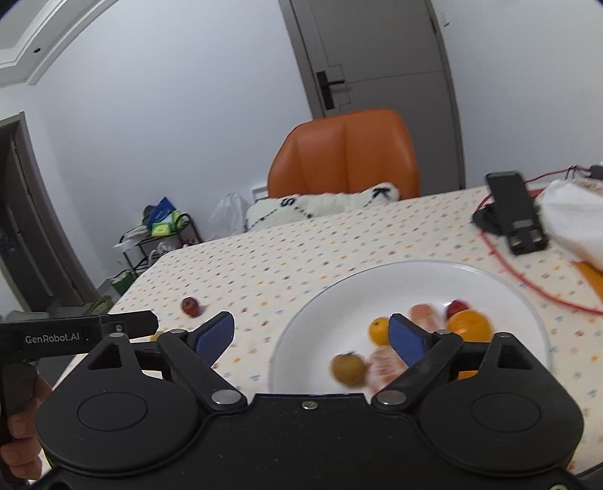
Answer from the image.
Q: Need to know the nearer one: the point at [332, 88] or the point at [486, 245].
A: the point at [486, 245]
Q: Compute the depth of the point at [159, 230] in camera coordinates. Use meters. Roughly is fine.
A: around 1.7 meters
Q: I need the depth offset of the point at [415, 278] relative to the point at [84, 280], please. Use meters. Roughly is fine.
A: around -1.8 meters
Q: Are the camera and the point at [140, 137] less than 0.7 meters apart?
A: no
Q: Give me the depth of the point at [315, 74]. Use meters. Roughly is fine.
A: around 1.4 meters
